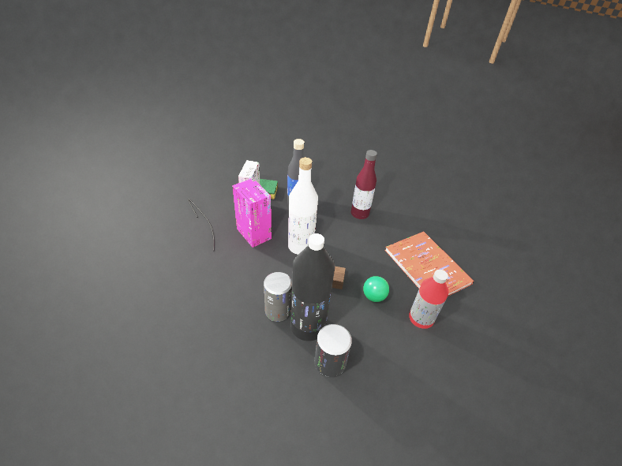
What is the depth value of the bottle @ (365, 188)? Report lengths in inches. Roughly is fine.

approx. 47 inches

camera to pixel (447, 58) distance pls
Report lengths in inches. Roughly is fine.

approx. 89 inches

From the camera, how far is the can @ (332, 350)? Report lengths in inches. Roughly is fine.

approx. 33 inches

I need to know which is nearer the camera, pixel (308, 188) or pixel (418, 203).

pixel (308, 188)

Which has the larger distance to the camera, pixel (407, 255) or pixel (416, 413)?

pixel (407, 255)

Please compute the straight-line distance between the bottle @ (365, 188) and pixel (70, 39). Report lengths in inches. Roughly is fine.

approx. 76 inches

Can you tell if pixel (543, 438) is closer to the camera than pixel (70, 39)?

yes

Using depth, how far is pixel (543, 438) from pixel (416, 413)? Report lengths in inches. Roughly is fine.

approx. 10 inches

